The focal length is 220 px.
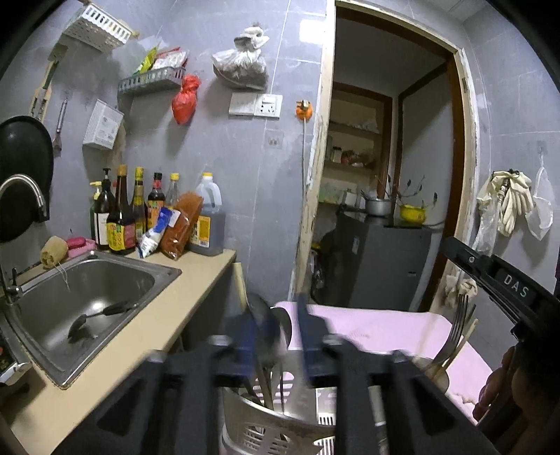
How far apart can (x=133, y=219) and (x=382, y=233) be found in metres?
1.120

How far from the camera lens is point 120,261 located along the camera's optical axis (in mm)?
495

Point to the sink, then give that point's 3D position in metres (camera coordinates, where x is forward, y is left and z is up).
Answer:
(147, 276), at (0.470, 0.326, -0.081)

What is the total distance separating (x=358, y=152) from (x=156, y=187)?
6.050 feet

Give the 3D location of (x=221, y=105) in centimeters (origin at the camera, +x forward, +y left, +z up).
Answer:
(60.5, 18.7, 46.7)

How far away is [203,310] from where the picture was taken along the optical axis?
0.797 meters

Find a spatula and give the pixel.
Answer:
(267, 325)

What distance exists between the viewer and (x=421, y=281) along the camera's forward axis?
45.02 inches

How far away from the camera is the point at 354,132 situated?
178.4cm

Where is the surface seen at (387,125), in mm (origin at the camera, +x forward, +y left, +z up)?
(1628, -1052, 1130)

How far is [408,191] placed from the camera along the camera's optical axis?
4.732ft

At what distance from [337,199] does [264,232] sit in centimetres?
136.8

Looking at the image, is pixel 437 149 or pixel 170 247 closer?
pixel 170 247

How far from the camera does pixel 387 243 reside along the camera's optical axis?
1.068 m

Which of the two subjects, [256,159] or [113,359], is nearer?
[113,359]

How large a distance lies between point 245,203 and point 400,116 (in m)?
1.798

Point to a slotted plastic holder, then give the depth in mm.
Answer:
(265, 420), 100 mm

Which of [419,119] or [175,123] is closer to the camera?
[175,123]

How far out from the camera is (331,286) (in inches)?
60.20

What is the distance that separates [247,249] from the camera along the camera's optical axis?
2.402 ft
